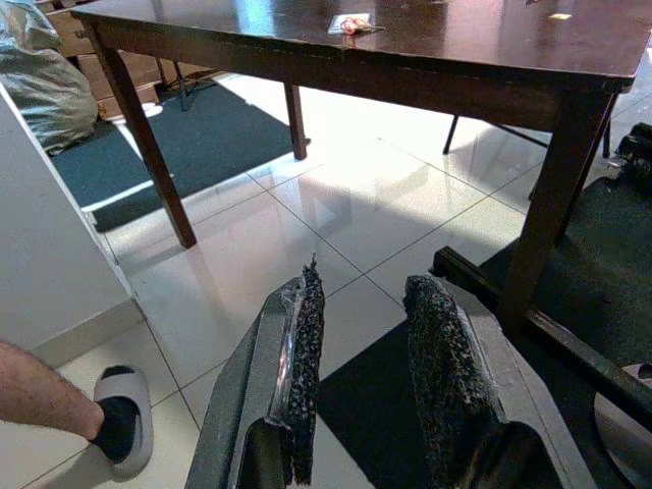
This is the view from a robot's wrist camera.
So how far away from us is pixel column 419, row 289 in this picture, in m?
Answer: 0.098
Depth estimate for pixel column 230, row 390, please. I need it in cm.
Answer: 7.2
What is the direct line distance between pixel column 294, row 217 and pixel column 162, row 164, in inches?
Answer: 16.2
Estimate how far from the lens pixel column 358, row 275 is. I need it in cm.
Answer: 108.6
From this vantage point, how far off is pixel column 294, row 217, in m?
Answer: 1.279
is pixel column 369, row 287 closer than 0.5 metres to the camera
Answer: No
